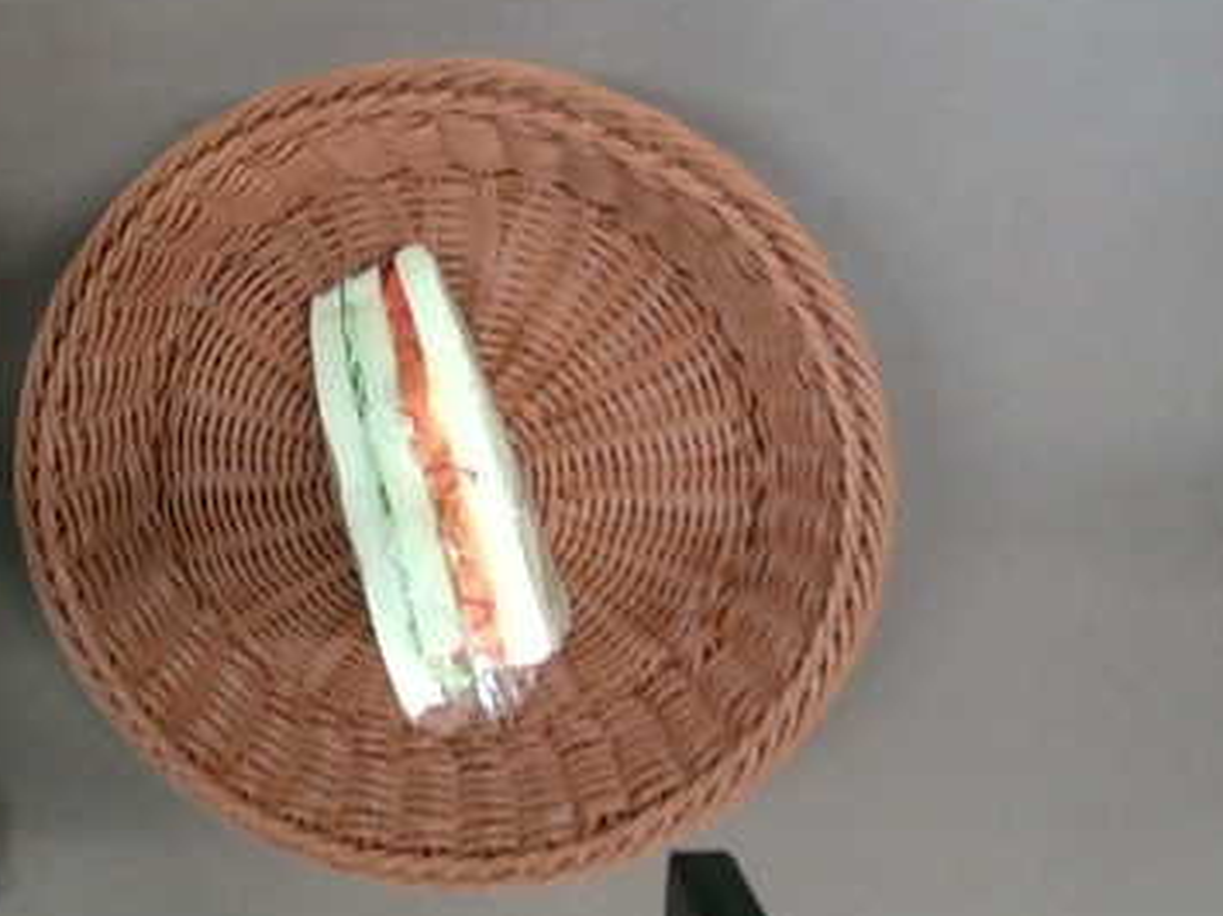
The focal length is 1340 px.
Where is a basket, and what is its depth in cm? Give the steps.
Location: (132, 590)
Edges: (15, 473), (890, 473)
Apparent span = 890 - 15 = 875 px
Physical span: about 29.1 cm
Depth = focal length * physical span / apparent span = 1340 * 29.1 / 875 = 44.6 cm
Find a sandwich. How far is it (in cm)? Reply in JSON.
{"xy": [432, 490], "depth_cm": 40.6}
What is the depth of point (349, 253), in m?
0.463
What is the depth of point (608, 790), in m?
0.490
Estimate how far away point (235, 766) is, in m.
0.494
